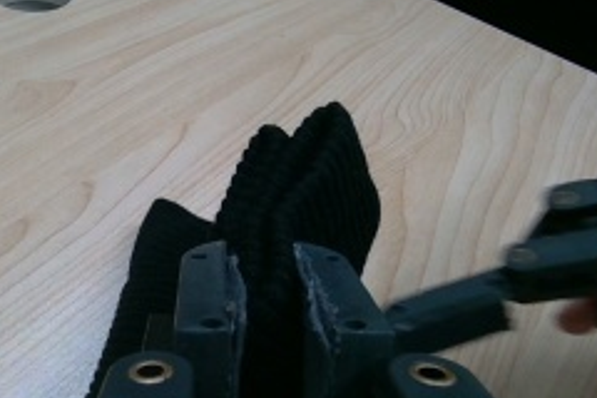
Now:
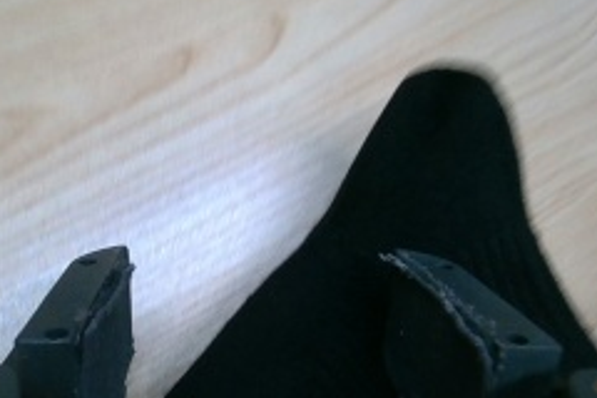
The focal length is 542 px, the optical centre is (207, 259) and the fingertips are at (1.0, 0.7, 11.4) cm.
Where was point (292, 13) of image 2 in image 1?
[98, 177]
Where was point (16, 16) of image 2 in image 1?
out of view
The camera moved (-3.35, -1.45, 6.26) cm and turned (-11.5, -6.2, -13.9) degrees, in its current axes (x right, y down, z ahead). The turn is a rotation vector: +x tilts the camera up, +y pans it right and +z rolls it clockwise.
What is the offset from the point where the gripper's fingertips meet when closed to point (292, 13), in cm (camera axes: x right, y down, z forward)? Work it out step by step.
Same point in image 1: (98, 177)
Lens distortion: small
With the camera's turn undone = (98, 177) rotated by (11.5, 6.2, 13.9) degrees = (190, 45)
Disparity in x = 190 - 292 = -102 px
Pixels from centre = 190 - 207 = -17 px
Depth = (focal length * move right - pixels from centre * move ahead) / disparity = (542 * (-3.35) - (-17) * 6.26) / (-102) = (-1815.7 - (-106.42)) / (-102) = -1709.28 / (-102) = 16.8 cm
Right of the camera = (x - centre x) * depth / focal length = (292 - 207) * 16.8 / 542 = 2.6 cm
Down from the camera = (y - centre y) * depth / focal length = (13 - 259) * 16.8 / 542 = -7.6 cm
From the fingertips = (right, down, depth) - fingertips = (2.6, -7.6, 16.8) - (1.0, 0.7, 11.4) = (1.6, -8.3, 5.4) cm
Is that point where the fingertips would close? no
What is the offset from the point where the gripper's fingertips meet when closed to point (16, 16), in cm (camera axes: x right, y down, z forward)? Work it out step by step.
Same point in image 1: out of view, so can't triangulate
Depth ~ 14.5 cm
Right of the camera = (x - centre x) * depth / focal length = (16 - 207) * 14.5 / 542 = -5.1 cm
Down from the camera = (y - centre y) * depth / focal length = (16 - 259) * 14.5 / 542 = -6.5 cm
From the fingertips = (right, down, depth) - fingertips = (-5.1, -6.5, 14.5) - (1.0, 0.7, 11.4) = (-6.1, -7.2, 3.1) cm
Is that point where the fingertips would close? no
